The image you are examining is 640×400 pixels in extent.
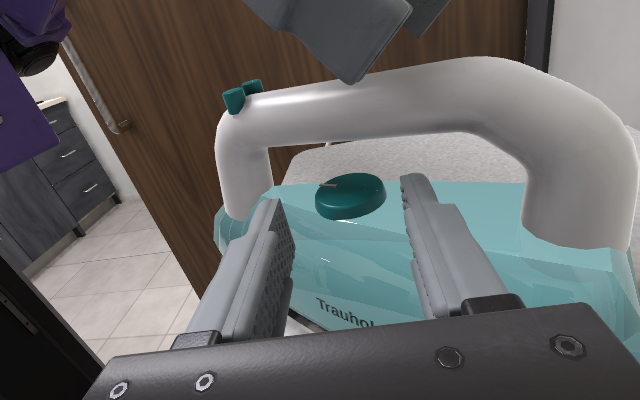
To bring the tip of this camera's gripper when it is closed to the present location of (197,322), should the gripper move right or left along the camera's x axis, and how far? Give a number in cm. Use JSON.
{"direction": "left", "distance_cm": 4.3}

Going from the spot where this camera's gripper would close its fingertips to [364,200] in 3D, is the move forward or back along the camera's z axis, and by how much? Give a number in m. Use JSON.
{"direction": "forward", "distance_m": 0.026}

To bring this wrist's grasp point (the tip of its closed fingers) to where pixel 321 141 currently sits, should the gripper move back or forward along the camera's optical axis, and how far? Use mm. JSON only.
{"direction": "forward", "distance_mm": 22}

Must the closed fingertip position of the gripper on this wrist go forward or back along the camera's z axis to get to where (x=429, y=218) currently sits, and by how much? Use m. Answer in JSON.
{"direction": "back", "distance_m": 0.045}

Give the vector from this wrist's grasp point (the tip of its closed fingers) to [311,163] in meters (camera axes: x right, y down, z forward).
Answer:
(-0.022, -0.054, 0.294)

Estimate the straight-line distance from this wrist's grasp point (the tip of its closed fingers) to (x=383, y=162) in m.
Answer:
0.260

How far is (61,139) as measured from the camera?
7.906 feet

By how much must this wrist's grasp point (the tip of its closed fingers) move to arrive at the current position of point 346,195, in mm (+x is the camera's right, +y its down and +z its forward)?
(4, -9, 35)

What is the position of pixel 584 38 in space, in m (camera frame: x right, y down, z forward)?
(0.403, -0.246, 0.520)

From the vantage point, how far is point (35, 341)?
65.5 cm

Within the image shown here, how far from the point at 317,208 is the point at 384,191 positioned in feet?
0.126

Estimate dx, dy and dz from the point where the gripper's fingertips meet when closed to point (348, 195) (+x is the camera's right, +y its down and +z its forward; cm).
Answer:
(0.5, -0.9, 3.4)

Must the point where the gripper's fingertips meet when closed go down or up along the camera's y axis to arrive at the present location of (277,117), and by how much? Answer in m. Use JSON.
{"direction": "up", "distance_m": 0.048}

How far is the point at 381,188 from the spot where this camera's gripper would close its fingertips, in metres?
0.043

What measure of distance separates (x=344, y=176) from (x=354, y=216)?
0.037m

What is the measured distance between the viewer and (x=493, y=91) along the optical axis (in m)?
0.119

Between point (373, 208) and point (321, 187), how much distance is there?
37 mm

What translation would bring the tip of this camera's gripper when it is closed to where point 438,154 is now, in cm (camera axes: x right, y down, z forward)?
(12.3, -5.8, 23.2)

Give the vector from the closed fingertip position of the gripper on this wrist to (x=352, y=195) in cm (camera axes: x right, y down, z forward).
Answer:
(0.7, -0.9, 3.3)

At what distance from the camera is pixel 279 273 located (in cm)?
13.1
